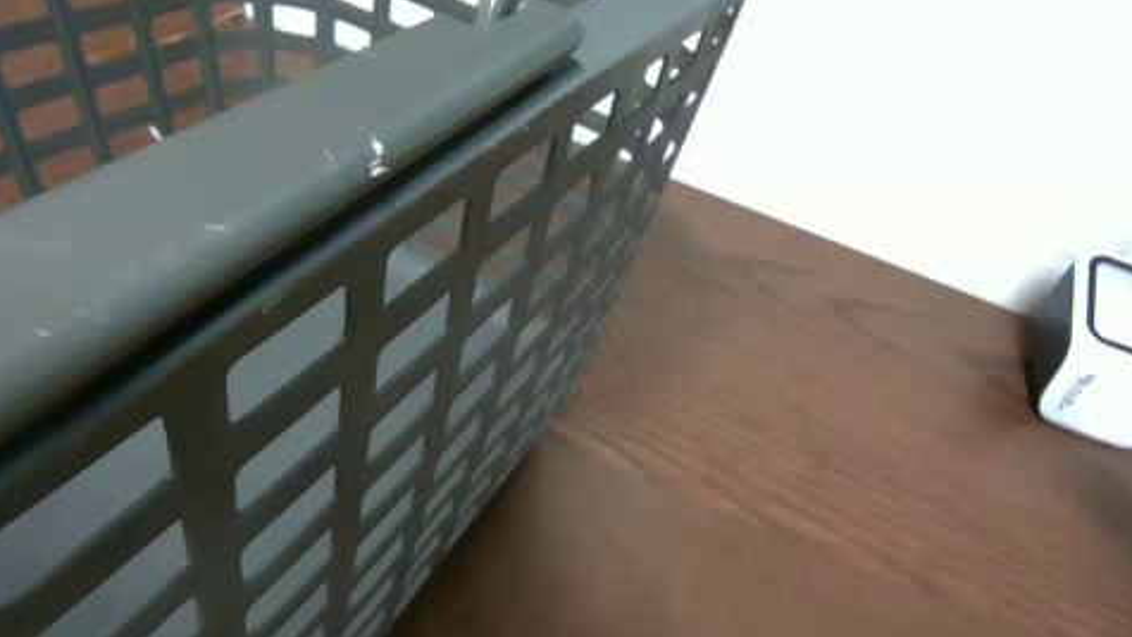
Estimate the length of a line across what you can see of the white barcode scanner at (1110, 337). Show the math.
True span ≈ 13.5 cm
Edges: (1110, 258), (1110, 442)
Apparent span = 442 - 258 = 184 px
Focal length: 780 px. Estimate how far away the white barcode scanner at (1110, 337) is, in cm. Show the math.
Depth = focal length * true span / apparent span = 780 * 13.5 / 184 = 57.2 cm
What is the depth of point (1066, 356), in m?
0.53
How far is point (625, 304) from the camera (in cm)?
52.9
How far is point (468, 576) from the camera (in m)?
0.36
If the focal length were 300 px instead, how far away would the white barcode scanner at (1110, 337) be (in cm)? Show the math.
Depth = focal length * true span / apparent span = 300 * 13.5 / 184 = 22.0 cm
